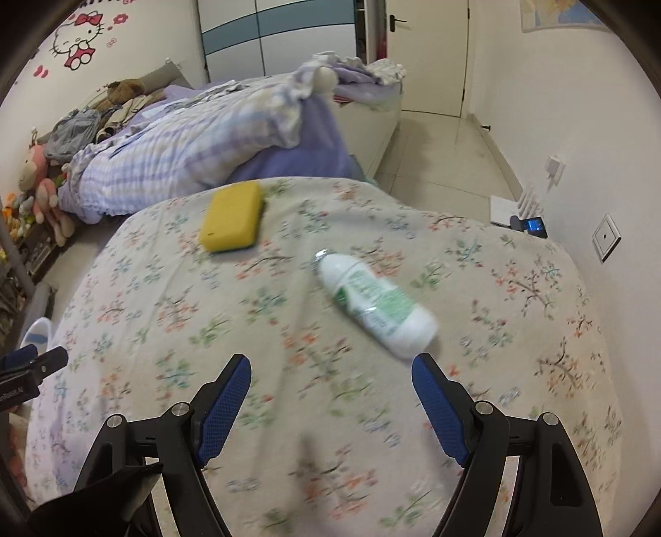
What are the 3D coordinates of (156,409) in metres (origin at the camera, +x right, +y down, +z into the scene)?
(-0.150, 0.101, 0.161)

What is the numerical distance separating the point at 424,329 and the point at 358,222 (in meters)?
0.15

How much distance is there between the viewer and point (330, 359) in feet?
0.62

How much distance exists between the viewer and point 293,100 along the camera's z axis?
272mm

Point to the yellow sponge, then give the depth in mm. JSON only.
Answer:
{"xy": [231, 217], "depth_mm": 249}

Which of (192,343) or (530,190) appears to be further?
(530,190)

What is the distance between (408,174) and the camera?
103.1cm

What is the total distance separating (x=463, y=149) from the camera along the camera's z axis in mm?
1285

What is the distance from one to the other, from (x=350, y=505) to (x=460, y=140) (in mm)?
1984

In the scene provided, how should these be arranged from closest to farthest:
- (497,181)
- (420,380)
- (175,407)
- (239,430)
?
(175,407), (420,380), (239,430), (497,181)

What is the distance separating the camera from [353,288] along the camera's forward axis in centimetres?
19.3

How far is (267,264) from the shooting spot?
244 millimetres

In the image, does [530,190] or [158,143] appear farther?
[530,190]

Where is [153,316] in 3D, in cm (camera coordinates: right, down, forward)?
(-19.0, 2.7, 22.0)

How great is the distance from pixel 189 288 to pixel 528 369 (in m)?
0.34

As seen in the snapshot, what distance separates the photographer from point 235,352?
19.5 centimetres

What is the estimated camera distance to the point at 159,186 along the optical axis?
1.363 feet

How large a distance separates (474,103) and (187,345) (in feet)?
8.95
